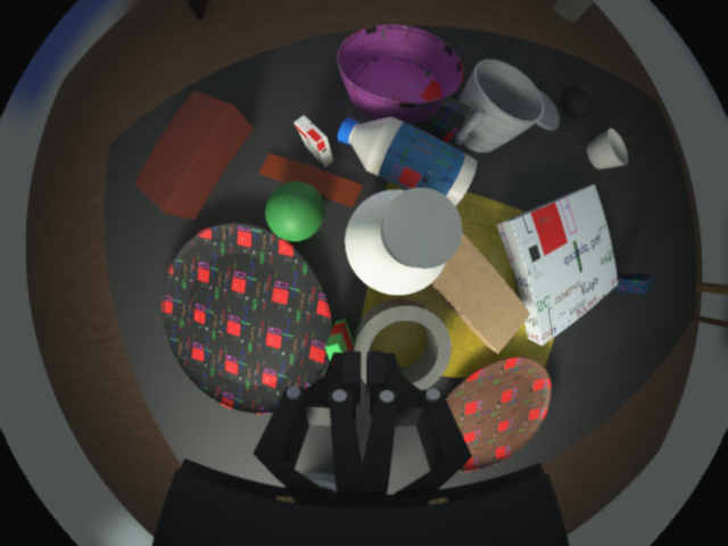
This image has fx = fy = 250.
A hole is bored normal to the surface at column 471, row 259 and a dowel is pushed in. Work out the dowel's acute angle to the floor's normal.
About 0°
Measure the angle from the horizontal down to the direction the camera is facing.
About 87°
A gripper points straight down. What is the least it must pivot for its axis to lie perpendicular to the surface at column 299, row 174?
About 0°
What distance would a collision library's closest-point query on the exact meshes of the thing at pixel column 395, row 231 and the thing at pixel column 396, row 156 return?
About 4.0cm
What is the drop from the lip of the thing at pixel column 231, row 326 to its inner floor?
About 1.6cm
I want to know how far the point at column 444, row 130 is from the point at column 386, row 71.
About 16.3cm
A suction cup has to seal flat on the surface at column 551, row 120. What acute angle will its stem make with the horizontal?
About 89°
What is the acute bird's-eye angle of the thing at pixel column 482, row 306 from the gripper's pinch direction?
About 43°
